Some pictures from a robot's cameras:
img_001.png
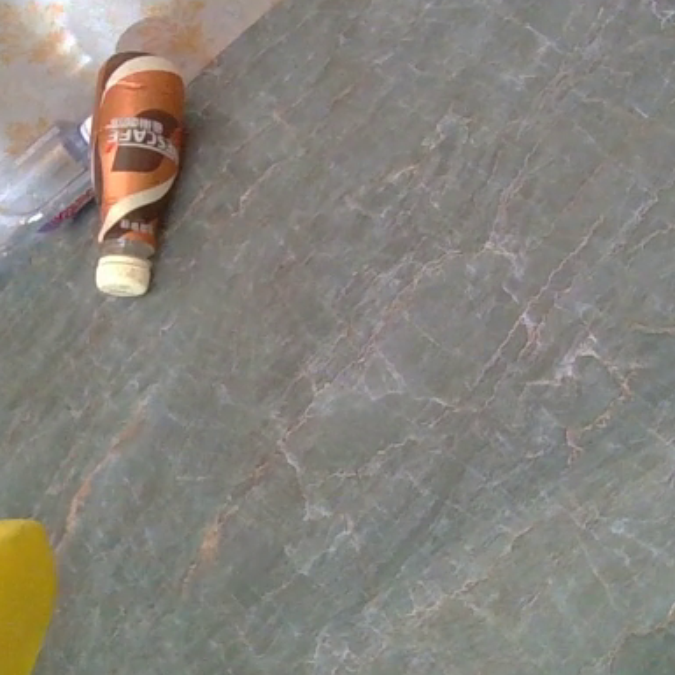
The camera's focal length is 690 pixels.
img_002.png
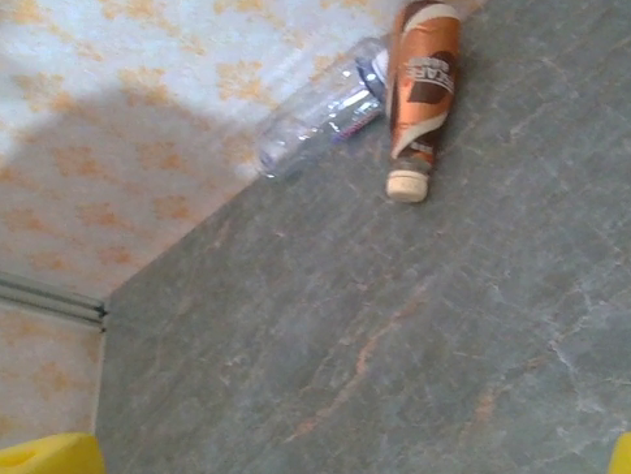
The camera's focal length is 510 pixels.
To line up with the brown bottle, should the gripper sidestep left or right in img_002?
right
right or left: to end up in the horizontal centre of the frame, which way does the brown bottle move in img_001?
right
